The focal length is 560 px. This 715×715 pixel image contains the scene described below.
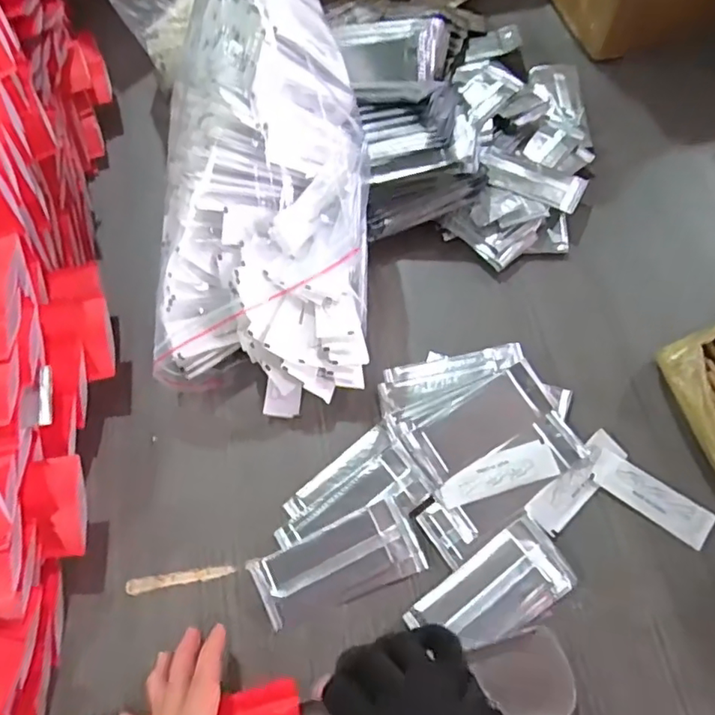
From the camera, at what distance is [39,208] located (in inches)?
20.65

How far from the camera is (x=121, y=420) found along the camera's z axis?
501 mm

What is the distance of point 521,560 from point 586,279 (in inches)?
10.34

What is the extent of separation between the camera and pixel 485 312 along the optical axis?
20.69 inches

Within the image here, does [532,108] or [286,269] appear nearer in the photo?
[286,269]

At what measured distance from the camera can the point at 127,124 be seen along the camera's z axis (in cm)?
65.3

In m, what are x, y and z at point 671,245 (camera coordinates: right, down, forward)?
(0.291, -0.104, 0.523)

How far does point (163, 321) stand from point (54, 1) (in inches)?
19.49

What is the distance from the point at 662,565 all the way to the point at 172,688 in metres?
0.360

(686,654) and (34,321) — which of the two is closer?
(686,654)

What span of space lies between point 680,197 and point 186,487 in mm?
534

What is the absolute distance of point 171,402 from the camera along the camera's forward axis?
0.504 metres

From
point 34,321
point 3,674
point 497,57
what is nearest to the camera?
point 3,674

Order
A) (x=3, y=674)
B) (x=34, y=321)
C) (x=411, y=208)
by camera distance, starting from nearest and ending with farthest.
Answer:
1. (x=3, y=674)
2. (x=34, y=321)
3. (x=411, y=208)

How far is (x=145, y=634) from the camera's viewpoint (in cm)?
42.9

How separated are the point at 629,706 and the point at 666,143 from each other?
1.680ft

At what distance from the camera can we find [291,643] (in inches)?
16.45

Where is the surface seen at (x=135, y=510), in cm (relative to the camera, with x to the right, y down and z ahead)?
(-18.5, 12.8, 47.0)

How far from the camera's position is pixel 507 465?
450 millimetres

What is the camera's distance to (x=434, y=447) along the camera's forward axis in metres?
0.458

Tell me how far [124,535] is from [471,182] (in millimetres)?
440

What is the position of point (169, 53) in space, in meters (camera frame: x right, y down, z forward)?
(-0.201, -0.325, 0.602)

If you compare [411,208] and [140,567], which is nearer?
[140,567]
